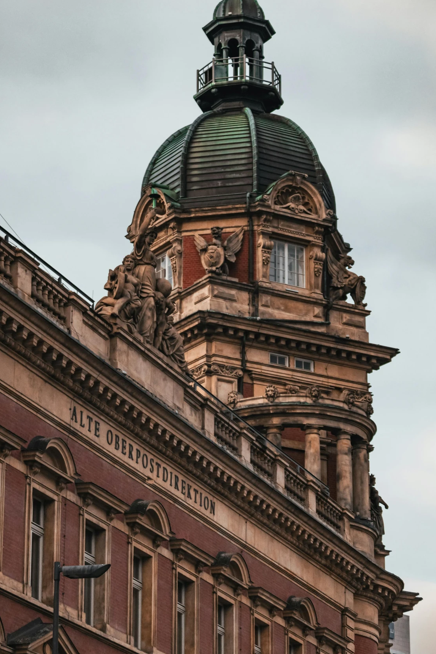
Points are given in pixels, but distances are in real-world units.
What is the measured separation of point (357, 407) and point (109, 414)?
29153mm

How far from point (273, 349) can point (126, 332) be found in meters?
26.9

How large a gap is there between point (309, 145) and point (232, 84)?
4822 millimetres

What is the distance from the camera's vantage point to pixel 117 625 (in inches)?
1609

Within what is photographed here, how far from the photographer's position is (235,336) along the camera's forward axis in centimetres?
6908

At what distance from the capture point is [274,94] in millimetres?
78066

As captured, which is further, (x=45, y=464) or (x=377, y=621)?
(x=377, y=621)

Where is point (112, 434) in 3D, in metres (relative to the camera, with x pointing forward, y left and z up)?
(42.12, 2.41, -2.47)

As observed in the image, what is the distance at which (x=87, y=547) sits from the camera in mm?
40603

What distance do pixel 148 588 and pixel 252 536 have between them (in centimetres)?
754

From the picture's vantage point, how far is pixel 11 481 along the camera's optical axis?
3712 cm

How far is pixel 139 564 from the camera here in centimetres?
4301

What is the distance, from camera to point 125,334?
141 ft

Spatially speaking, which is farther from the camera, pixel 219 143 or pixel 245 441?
pixel 219 143

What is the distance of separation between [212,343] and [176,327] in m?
2.88

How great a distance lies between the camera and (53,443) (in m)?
38.5

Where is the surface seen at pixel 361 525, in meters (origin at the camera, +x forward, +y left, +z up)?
(59.84, -4.68, -6.47)

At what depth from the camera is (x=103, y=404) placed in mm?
41484

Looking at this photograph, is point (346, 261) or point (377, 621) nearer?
point (377, 621)

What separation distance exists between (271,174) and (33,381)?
1404 inches

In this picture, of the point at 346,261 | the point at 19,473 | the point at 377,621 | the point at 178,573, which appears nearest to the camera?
the point at 19,473

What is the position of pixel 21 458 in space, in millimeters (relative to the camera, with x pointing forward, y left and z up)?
(37551, 4016, -2687)

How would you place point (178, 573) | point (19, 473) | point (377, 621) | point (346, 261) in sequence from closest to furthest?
point (19, 473)
point (178, 573)
point (377, 621)
point (346, 261)
